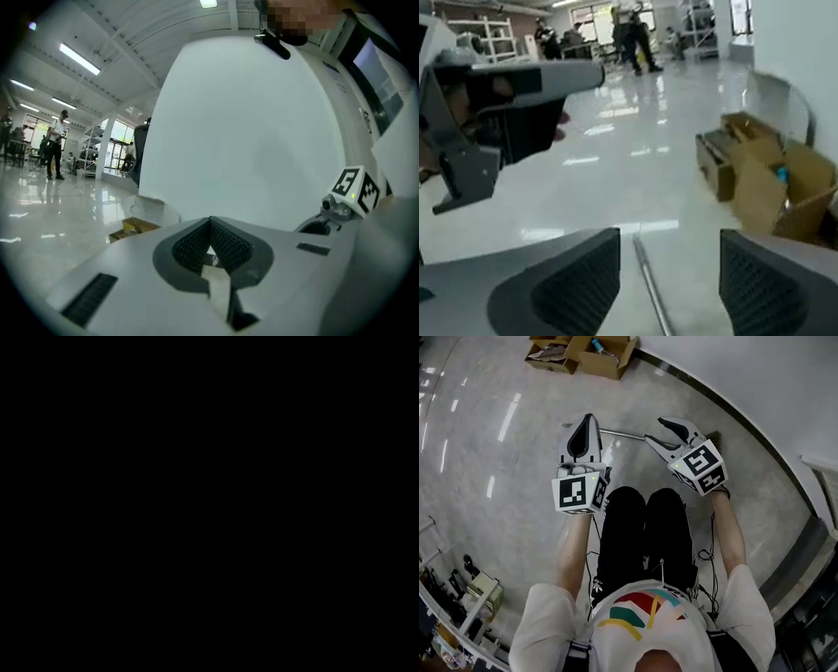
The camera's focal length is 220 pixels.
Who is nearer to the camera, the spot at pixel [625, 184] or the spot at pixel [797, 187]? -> spot at pixel [797, 187]
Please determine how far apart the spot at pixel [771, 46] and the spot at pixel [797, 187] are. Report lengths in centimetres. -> 43.1
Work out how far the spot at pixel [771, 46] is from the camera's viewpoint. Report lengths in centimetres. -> 53.4
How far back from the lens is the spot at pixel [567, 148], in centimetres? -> 126.8
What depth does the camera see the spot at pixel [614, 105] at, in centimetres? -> 195.1
